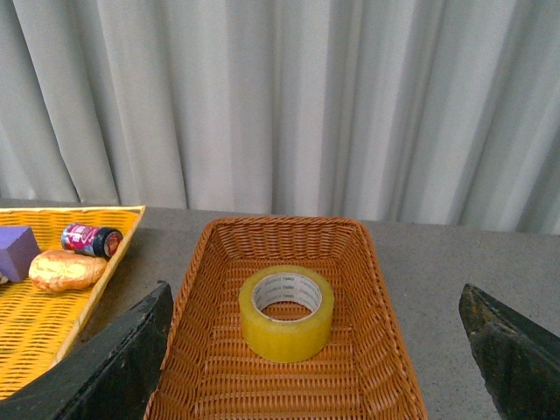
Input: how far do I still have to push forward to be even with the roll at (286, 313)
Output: Approx. 25.1 cm.
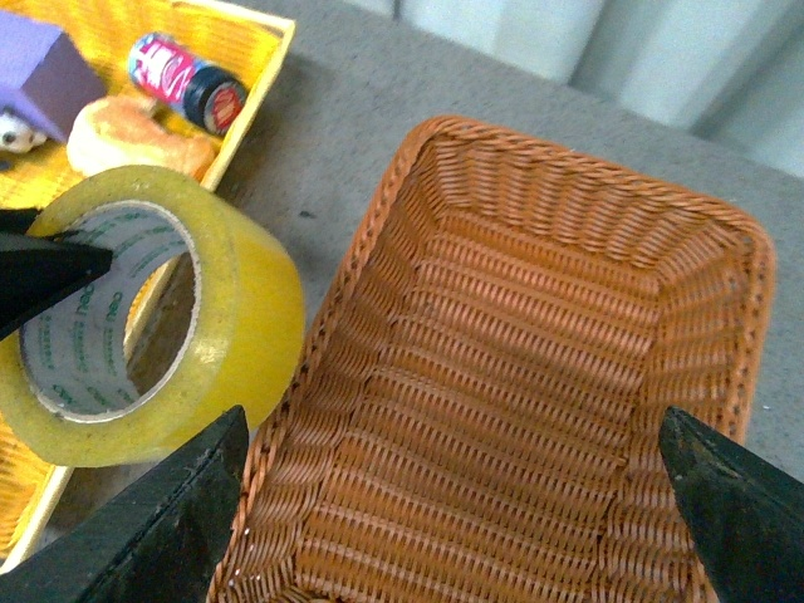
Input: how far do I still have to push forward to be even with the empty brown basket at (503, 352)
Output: Approx. 20.1 cm.
